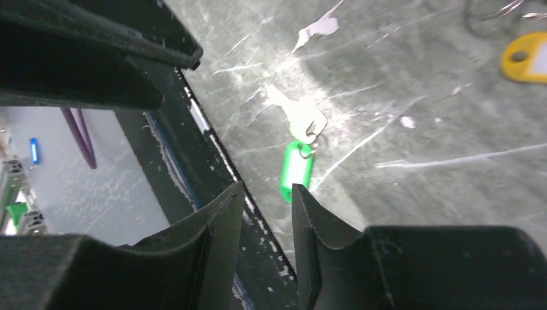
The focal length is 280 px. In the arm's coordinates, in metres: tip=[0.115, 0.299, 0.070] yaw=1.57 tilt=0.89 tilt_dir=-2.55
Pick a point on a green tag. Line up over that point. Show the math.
Green tag: at (297, 166)
Spot straight below the gripper: (319, 168)
Offset right in the image ≈ -0.017 m
Offset up in the image ≈ 0.000 m
Image right, in the arm's axes = (cos(yaw), sin(yaw)) = (cos(1.57), sin(1.57)) = (0.001, 1.000)
Image up, in the arm's axes = (-sin(yaw), cos(yaw)) = (-1.000, 0.001)
Move = offset right × image right + offset up × image up = -0.017 × (0.001, 1.000) + 0.000 × (-1.000, 0.001) = (0.000, -0.017) m
Goal = tip + move = (0.115, 0.299) + (0.000, -0.017) = (0.115, 0.282) m
Distance to move = √(0.000² + (-0.017)²) = 0.017 m
Already lined up (within 0.02 m)? 0.017 < 0.02, so yes
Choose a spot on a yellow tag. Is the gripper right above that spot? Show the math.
Yellow tag: at (525, 54)
Spot straight below the gripper: (319, 168)
Offset right in the image ≈ 0.104 m
Offset up in the image ≈ 0.066 m
Image right, in the arm's axes = (cos(yaw), sin(yaw)) = (cos(1.57), sin(1.57)) = (0.001, 1.000)
Image up, in the arm's axes = (-sin(yaw), cos(yaw)) = (-1.000, 0.001)
Move = offset right × image right + offset up × image up = 0.104 × (0.001, 1.000) + 0.066 × (-1.000, 0.001) = (-0.066, 0.104) m
Goal = tip + move = (0.115, 0.299) + (-0.066, 0.104) = (0.049, 0.403) m
Distance to move = √((-0.066)² + 0.104²) = 0.123 m
Lined up (within 0.02 m)? 0.123 ≥ 0.02, so no
